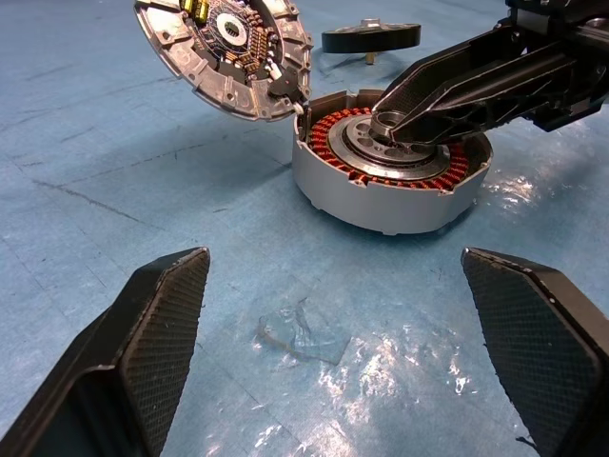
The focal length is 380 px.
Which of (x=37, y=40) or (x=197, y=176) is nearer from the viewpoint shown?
(x=197, y=176)

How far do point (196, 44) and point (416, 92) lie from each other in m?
0.103

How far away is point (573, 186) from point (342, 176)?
0.155m

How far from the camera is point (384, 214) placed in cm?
15.6

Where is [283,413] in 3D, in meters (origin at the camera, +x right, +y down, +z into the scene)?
(-0.008, 0.056, 0.114)

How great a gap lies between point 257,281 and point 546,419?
0.104 m

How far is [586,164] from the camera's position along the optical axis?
0.782 feet

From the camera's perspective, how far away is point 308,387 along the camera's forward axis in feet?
0.398

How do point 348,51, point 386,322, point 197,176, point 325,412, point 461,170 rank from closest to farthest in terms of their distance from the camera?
1. point 325,412
2. point 386,322
3. point 461,170
4. point 197,176
5. point 348,51

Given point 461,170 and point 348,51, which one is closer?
point 461,170

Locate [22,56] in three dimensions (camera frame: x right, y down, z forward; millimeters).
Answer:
(-215, -131, 276)

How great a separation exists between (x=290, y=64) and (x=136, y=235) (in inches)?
4.39

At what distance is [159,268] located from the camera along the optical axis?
0.081 m

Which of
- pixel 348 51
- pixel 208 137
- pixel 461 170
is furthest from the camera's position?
pixel 348 51

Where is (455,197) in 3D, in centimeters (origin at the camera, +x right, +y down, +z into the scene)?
(6.1, -1.4, 15.7)

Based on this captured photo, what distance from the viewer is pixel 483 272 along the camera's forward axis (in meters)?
0.092

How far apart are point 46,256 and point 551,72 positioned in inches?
8.27

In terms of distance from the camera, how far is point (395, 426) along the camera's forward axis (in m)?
0.115

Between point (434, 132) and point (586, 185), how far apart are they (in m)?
0.128

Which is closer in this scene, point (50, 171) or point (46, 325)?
point (46, 325)

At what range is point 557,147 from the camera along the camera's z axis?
0.822 ft

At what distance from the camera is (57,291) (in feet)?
0.449

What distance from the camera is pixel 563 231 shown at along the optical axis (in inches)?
7.39
